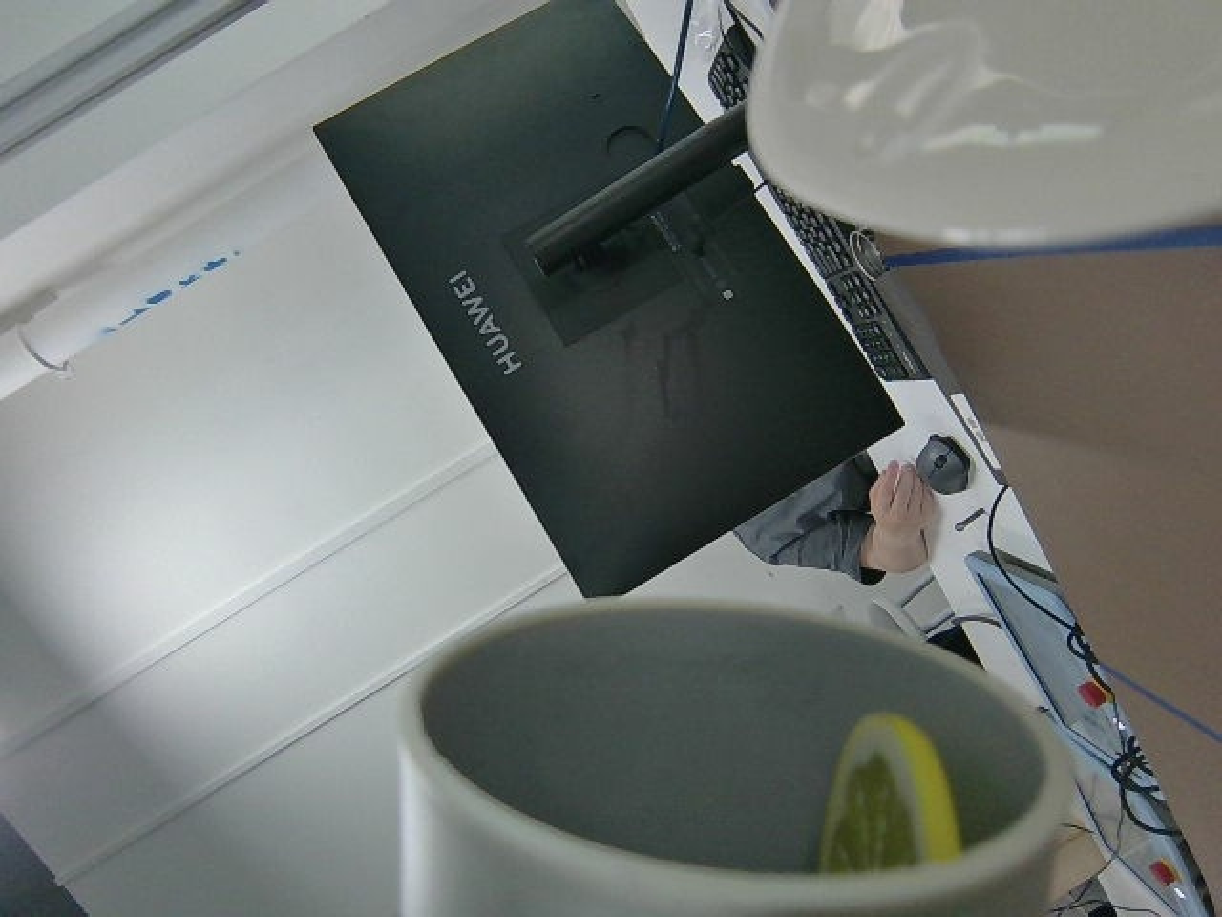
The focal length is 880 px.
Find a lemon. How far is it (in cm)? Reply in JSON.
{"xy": [892, 816], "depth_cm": 12.5}
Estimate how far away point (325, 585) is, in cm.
256.9
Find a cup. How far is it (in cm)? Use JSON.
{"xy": [617, 755], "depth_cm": 15.4}
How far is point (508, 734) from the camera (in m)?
0.145
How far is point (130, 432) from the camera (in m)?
2.460
